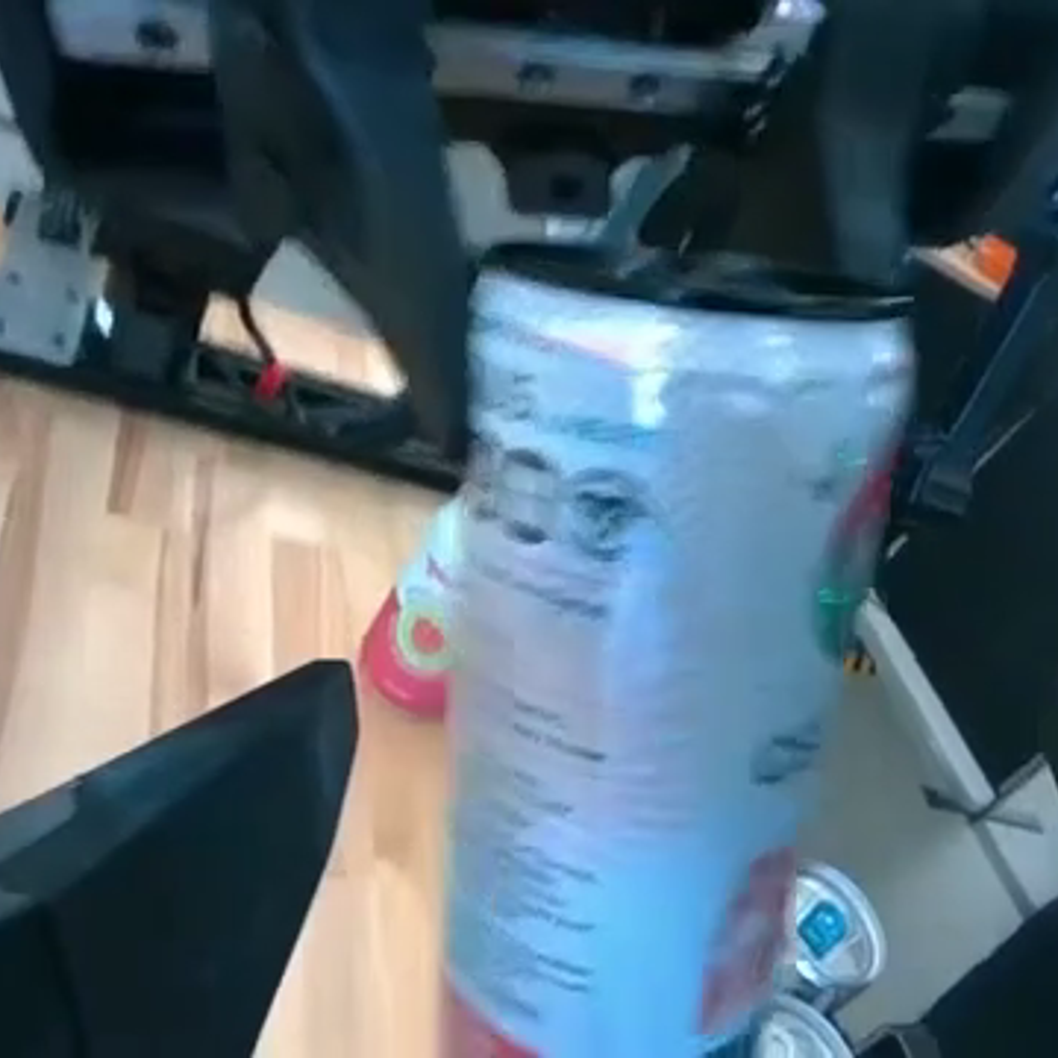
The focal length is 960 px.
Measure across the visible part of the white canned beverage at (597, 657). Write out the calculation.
Real size: about 5.2 cm
Edge pixels: (455, 647), (839, 675)
Size in pixels = sqrt((839 - 455)^2 + (675 - 647)^2) = 385 px
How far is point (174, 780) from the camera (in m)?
0.075
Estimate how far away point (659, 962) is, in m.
0.132
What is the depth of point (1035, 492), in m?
2.575
